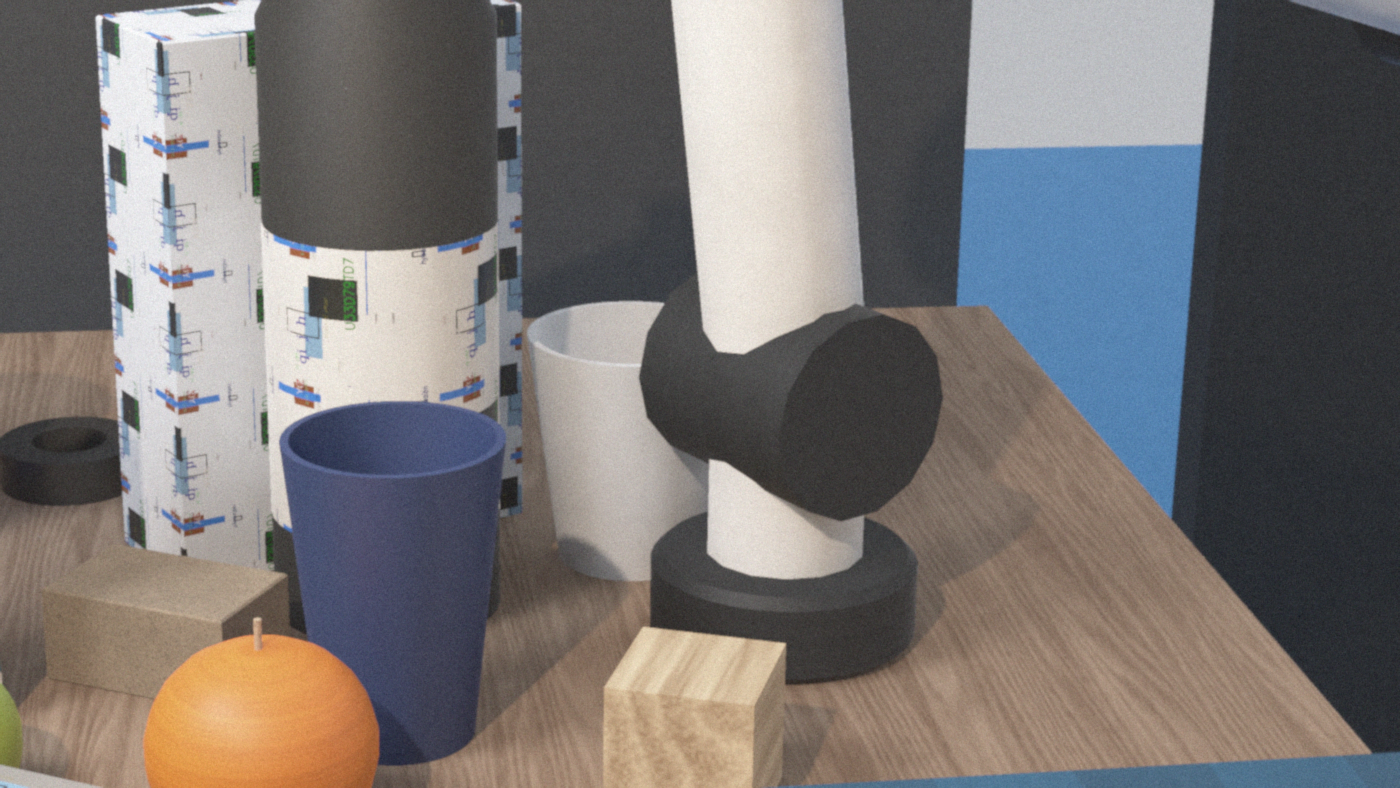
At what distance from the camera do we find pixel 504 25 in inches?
41.99

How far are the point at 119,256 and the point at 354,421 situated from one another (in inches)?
6.69

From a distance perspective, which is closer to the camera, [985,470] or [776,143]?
[776,143]

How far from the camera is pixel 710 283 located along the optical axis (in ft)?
3.16

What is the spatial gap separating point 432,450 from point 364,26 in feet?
0.49

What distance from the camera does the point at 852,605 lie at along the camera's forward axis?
97.7 cm

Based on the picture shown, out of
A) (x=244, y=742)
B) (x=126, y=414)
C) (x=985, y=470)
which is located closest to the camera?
(x=244, y=742)

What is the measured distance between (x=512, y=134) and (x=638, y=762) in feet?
1.03

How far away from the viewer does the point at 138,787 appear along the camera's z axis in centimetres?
89.9

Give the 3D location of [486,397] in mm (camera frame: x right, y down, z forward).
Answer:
(-80, 1, 1006)

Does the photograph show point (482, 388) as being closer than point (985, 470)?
Yes

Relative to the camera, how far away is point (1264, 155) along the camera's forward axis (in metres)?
2.40

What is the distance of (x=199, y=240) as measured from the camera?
3.331ft

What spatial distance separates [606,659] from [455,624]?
111 millimetres

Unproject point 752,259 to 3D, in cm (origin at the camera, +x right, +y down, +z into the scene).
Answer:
(1.9, -4.8, 94.6)

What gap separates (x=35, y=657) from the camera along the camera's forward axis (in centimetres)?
99.5

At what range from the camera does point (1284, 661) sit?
3.322 ft

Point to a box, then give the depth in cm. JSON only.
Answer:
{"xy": [152, 616], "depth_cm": 95.1}
